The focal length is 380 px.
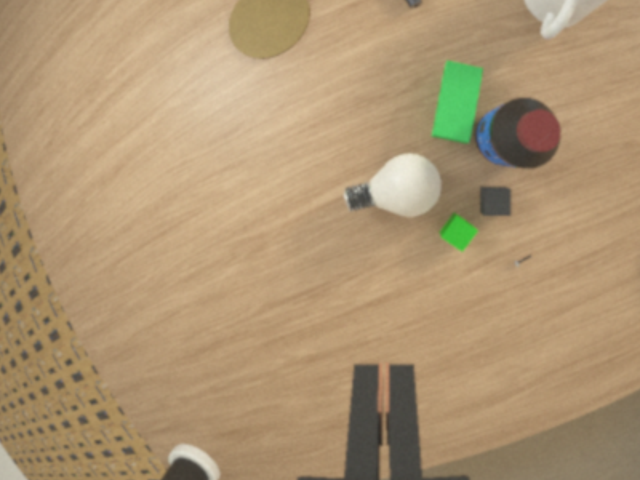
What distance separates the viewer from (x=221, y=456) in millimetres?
525

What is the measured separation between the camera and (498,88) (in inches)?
12.87

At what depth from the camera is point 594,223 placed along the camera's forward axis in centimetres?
32.8

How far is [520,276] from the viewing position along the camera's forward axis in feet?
1.184

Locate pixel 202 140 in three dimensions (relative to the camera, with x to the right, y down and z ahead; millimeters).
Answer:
(-136, -113, 413)

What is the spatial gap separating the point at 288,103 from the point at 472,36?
0.199m

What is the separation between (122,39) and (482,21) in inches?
17.07

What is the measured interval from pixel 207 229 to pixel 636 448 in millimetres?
749

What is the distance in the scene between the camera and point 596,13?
0.910 ft

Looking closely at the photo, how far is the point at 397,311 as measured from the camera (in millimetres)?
402

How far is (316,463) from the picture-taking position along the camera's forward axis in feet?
1.584

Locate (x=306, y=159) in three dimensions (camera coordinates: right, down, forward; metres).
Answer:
(-0.015, -0.083, 0.389)

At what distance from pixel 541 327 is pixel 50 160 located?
2.331 feet

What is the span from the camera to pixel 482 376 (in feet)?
1.298
